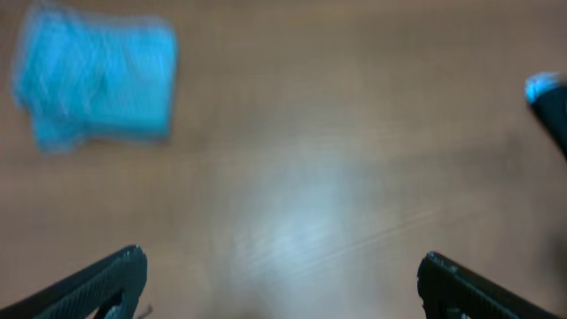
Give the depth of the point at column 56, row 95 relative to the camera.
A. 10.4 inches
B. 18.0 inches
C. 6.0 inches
B
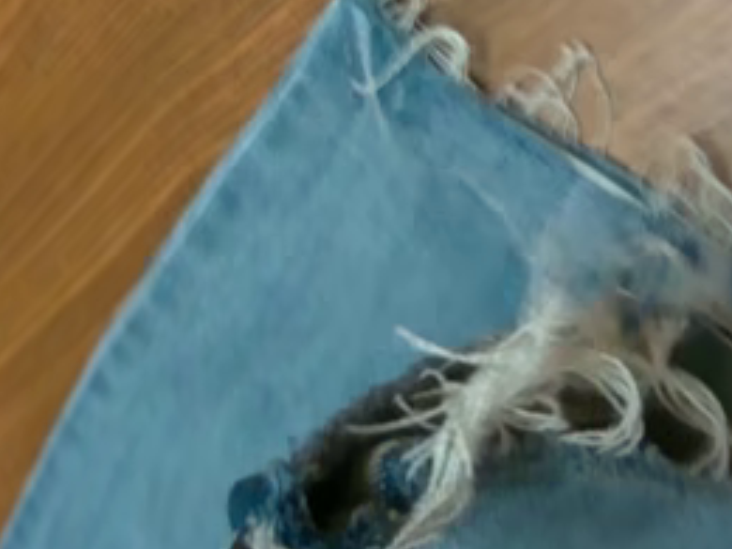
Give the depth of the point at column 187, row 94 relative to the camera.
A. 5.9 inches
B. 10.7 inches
B
